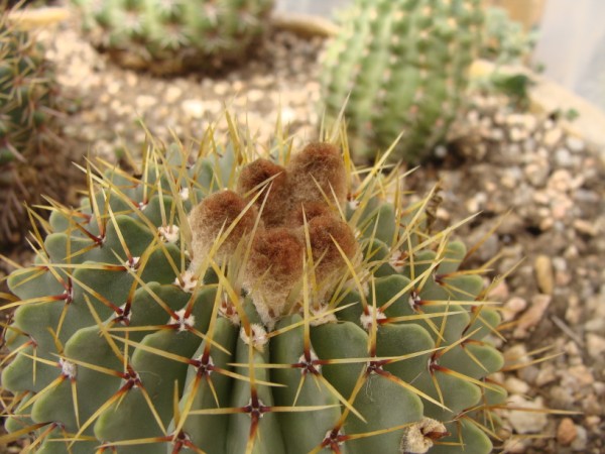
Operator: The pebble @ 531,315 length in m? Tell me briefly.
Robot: The estimate for the length of the pebble @ 531,315 is 0.022 m.
